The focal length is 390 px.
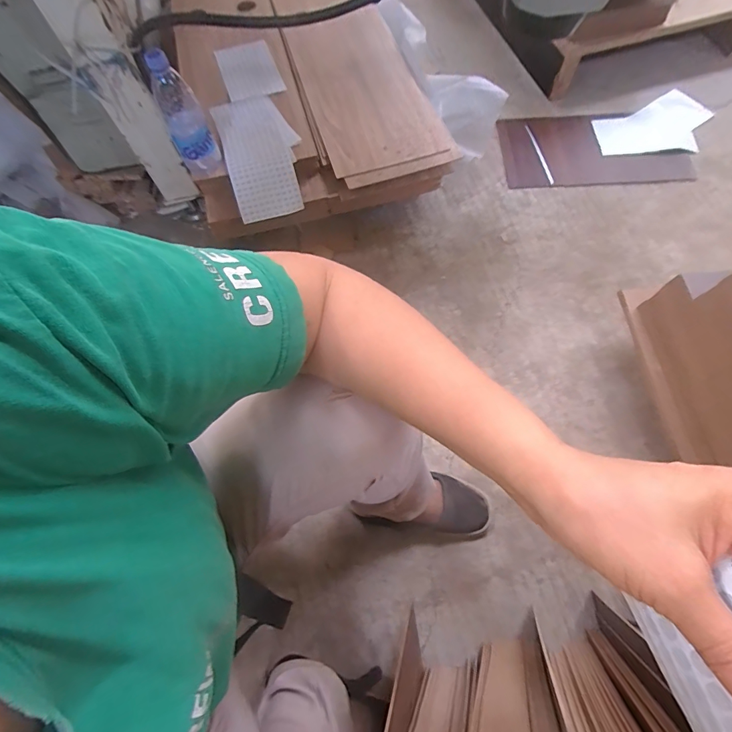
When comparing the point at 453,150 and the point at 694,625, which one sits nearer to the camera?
the point at 694,625

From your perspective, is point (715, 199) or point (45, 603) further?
point (715, 199)

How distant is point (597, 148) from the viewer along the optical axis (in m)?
0.982

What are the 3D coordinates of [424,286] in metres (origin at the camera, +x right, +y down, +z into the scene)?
(0.132, -0.179, 0.875)

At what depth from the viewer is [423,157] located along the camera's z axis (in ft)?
2.688

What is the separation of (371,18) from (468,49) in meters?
0.372

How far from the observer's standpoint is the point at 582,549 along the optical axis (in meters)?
0.178

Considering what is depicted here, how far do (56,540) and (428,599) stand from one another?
1.987ft

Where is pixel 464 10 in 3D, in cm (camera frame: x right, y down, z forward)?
(28.4, -102.1, 112.3)

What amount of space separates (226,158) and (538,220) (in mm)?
702

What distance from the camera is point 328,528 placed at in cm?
67.1

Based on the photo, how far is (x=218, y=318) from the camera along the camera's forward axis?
0.195 meters

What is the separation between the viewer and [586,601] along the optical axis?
609 mm

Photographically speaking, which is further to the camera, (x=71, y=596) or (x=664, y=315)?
(x=664, y=315)

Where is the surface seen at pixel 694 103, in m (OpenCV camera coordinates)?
(0.851, -0.681, 1.013)

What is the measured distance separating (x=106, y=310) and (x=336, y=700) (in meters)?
0.579

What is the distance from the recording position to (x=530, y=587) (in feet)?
2.044

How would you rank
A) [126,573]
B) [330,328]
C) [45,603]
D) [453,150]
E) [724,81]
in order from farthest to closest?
1. [724,81]
2. [453,150]
3. [330,328]
4. [126,573]
5. [45,603]

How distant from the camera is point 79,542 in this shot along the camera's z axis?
6.30 inches

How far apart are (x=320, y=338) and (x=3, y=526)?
0.592 ft

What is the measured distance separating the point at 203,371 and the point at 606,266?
92.5 cm

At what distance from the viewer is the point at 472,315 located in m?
0.809

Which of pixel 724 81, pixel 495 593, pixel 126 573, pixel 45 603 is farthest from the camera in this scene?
pixel 724 81
